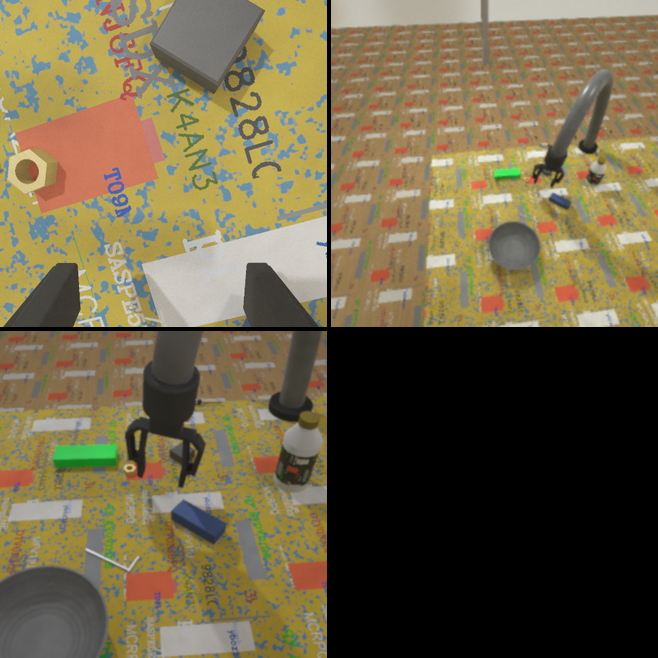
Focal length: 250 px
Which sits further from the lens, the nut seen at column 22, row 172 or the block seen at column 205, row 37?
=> The nut
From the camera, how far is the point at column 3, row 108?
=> 0.132 m
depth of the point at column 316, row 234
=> 0.119 m
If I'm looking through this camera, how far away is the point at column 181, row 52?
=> 0.102 m
